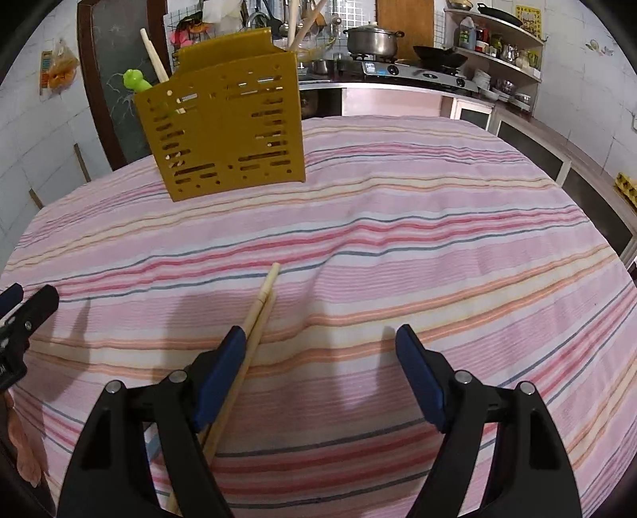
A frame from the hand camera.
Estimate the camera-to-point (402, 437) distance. Around 0.089 m
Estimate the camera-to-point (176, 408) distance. Around 0.057 m
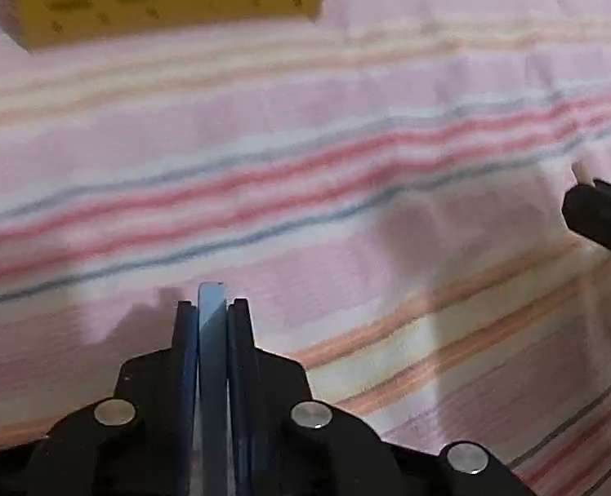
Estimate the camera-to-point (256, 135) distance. Around 0.191 m
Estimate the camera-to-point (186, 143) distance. Around 0.182 m
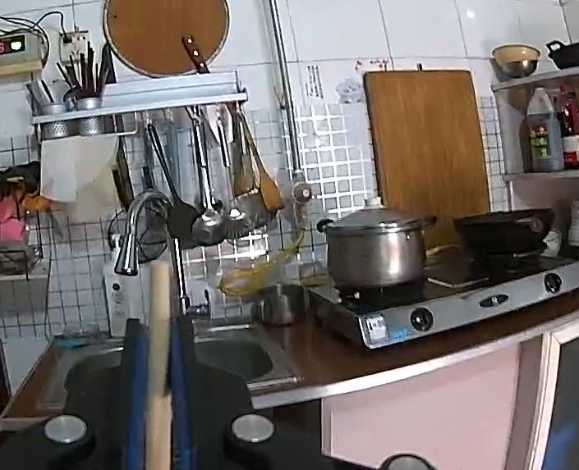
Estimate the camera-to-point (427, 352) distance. Around 1.037 m
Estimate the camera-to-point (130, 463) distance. Around 0.073 m
